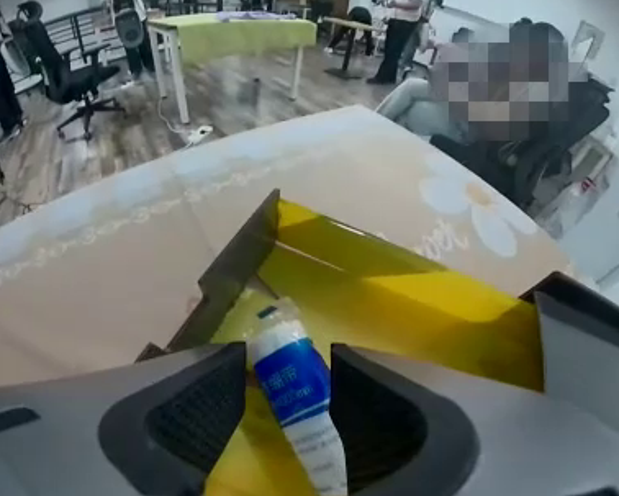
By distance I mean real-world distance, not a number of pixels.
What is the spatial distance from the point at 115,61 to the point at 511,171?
4784 mm

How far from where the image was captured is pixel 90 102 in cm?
134.1

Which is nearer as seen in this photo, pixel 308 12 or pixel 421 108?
pixel 421 108

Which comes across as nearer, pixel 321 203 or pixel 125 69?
pixel 321 203

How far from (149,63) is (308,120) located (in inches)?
133.77

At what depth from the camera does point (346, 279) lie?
19.2 centimetres

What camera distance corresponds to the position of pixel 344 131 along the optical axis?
1.074 ft

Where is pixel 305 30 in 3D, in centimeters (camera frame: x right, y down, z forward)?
(0.2, -178.7, 159.1)

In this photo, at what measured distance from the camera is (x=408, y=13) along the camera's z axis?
238.2cm

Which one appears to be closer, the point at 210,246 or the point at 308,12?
the point at 210,246

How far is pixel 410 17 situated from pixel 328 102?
196.9cm

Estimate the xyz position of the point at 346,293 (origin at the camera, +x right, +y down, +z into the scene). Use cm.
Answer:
(2.8, 3.5, 18.5)

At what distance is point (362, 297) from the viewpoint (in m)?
0.185

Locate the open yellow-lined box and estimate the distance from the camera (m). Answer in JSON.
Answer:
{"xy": [416, 298], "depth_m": 0.188}

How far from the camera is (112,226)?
0.587 ft

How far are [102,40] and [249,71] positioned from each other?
7.988ft

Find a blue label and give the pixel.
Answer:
[300,405]

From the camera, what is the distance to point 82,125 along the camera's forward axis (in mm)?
1421

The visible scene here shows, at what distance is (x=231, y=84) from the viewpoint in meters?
2.213
